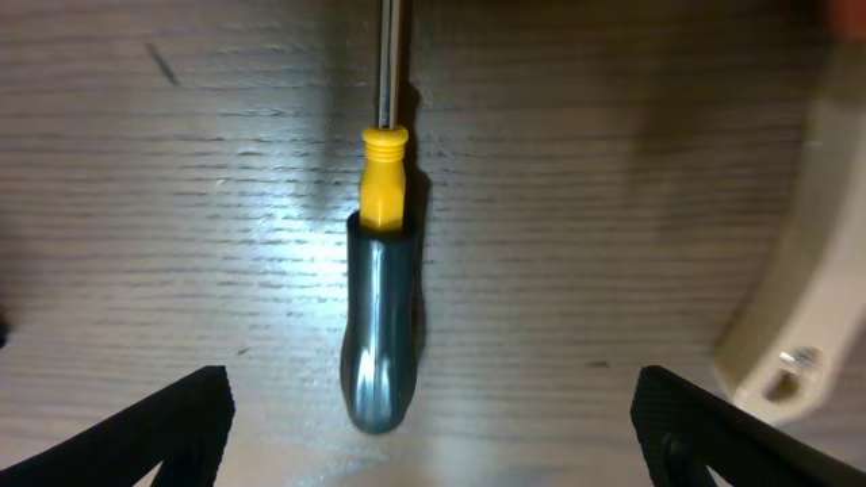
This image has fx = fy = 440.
Q1. Would a 0.56 inches advance of the TCP along its approach vector fall short of the screwdriver? Yes or no?
A1. Yes.

Q2. so is the screwdriver left of the tool tip or what
Yes or no?
A2. Yes.

